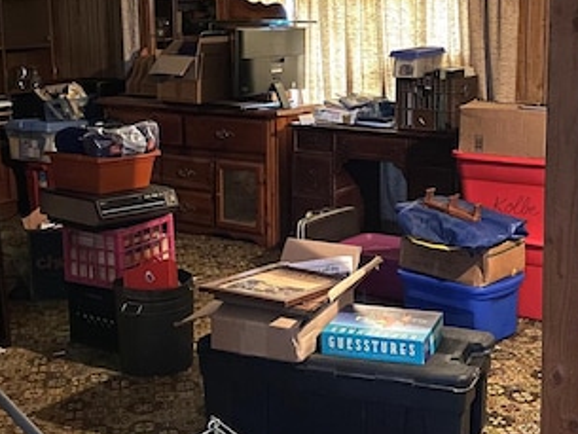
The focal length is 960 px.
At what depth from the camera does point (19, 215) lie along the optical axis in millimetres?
5962

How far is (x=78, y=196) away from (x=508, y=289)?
1.73m

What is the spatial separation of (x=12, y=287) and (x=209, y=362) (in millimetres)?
1978

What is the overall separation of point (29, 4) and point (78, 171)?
334cm

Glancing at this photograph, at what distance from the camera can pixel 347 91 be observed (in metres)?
5.57

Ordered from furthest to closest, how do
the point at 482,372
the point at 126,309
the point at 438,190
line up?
the point at 438,190 > the point at 126,309 > the point at 482,372

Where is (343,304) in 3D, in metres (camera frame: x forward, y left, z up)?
(3.14, -0.18, -0.28)

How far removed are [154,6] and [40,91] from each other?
3.11 feet

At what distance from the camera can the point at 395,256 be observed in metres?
4.27

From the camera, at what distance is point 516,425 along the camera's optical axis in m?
3.19

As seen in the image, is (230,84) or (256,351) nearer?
(256,351)

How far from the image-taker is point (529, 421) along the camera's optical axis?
3.21 metres

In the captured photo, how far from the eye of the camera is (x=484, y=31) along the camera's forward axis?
16.2ft

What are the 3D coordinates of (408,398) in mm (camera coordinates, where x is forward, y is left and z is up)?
(2788, -344, -521)

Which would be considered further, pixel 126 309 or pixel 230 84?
pixel 230 84

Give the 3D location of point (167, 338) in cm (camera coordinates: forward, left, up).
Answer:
(363, 45, -45)

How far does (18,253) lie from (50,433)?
225 centimetres

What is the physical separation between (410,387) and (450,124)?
7.14ft

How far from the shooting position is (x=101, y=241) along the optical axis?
12.4 feet

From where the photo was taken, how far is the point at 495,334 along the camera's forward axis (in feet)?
12.7

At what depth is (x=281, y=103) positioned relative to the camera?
5386 mm

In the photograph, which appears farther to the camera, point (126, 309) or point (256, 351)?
point (126, 309)

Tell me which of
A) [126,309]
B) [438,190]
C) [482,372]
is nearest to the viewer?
[482,372]
